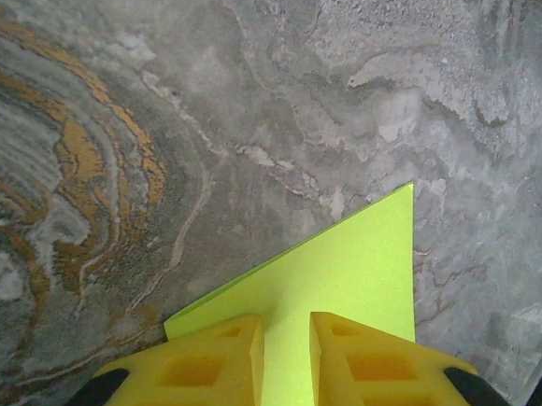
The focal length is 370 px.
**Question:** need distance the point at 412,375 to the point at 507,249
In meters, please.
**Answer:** 0.195 m

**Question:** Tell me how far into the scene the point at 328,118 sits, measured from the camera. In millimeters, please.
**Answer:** 94 mm

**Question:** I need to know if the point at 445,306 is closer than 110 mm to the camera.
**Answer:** no

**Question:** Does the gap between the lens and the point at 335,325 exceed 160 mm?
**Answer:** no

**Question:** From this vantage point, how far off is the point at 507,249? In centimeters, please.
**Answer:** 21.7 cm

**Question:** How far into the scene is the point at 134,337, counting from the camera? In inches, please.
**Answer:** 2.9 in

